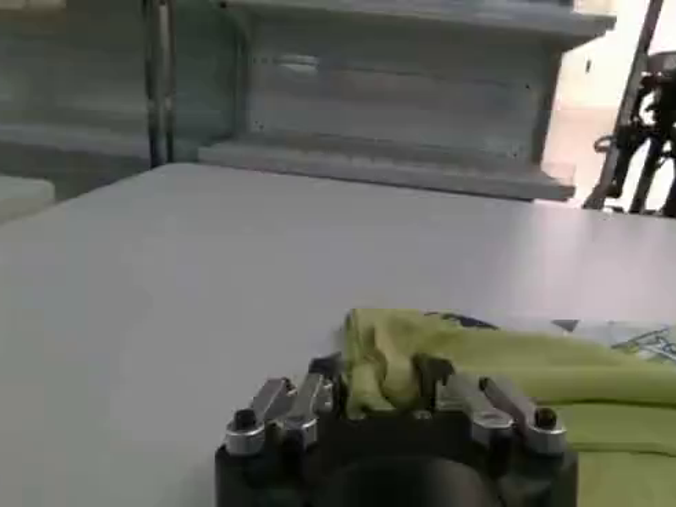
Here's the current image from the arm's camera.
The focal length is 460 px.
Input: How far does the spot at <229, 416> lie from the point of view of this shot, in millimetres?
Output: Around 192 millimetres.
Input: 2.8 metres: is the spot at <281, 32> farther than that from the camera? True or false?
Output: False.
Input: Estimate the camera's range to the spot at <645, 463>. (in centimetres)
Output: Around 17.8 centimetres.
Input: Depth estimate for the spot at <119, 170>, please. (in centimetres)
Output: Around 146.6 centimetres.
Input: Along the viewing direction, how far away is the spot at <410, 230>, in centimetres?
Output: Around 44.8 centimetres.
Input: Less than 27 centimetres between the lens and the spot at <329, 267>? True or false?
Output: False.
